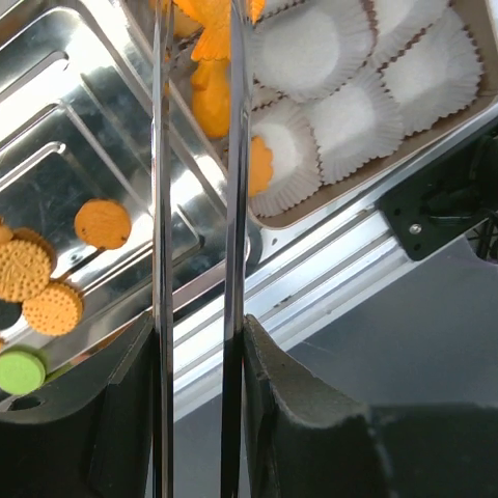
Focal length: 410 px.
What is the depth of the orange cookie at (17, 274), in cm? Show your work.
Physical size ≈ 4.8 cm
Edge pixels: (17, 240), (17, 301)
Apparent size = 301 − 240 = 61 px
Distance = focal length × physical size / apparent size = 410 × 4.8 / 61 = 32.3 cm
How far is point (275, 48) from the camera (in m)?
0.281
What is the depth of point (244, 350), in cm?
12.4
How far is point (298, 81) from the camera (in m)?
0.290
